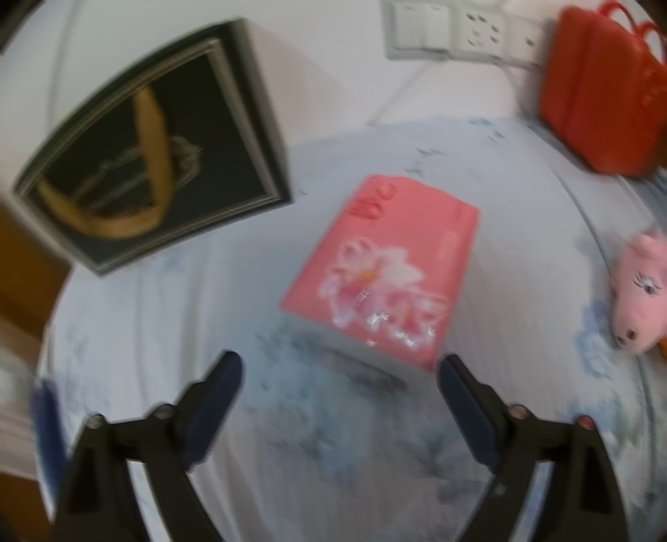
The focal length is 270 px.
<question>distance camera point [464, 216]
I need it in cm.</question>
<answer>I'd say 15.1 centimeters.</answer>
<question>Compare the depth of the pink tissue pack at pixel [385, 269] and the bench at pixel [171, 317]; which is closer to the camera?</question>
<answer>That would be the pink tissue pack.</answer>
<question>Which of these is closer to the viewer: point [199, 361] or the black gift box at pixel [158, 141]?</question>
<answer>the black gift box at pixel [158, 141]</answer>
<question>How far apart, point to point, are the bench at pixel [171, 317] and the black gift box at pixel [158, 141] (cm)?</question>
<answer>About 14.7 centimeters apart.</answer>
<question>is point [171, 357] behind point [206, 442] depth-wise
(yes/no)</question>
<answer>yes</answer>
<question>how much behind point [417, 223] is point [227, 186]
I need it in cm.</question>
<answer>Point [227, 186] is 6.8 centimeters farther back.</answer>
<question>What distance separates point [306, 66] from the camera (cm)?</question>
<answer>About 23.1 centimeters.</answer>
